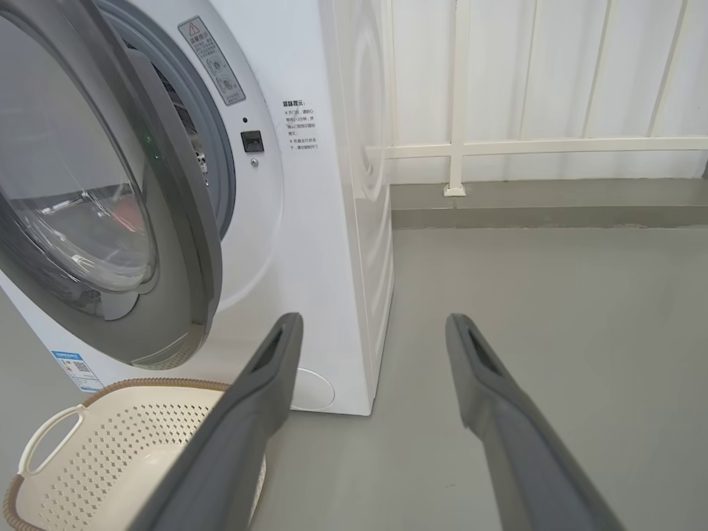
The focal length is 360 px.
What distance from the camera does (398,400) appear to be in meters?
0.60

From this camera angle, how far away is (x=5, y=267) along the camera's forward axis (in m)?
0.47

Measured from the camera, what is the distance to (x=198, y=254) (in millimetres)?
274

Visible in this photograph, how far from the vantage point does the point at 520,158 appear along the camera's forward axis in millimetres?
1153

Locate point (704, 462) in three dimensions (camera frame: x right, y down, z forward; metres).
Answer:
(0.462, 0.261, 0.451)

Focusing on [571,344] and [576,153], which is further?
[576,153]

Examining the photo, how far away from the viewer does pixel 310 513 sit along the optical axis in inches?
18.50

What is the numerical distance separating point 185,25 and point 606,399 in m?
0.73

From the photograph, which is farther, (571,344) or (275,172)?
(571,344)

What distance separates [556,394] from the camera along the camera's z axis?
57.3cm

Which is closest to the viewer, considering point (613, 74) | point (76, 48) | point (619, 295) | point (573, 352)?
point (76, 48)

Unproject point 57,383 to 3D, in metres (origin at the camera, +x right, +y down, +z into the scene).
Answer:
(-0.613, 0.244, 0.745)

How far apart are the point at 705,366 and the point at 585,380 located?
0.661ft

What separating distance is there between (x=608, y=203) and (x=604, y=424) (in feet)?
2.37

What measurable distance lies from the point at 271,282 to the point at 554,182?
1063mm

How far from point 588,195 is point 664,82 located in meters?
0.34

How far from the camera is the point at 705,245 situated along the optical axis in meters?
0.85

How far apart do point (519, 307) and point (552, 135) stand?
0.61 metres

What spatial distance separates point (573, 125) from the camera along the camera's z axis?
1037mm

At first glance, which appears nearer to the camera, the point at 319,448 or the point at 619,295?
the point at 319,448

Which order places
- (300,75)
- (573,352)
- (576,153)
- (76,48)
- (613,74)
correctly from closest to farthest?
1. (76,48)
2. (300,75)
3. (573,352)
4. (613,74)
5. (576,153)

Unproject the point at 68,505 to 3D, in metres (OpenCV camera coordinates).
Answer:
(-0.374, 0.315, 0.464)

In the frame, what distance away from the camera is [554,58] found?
95.6 centimetres
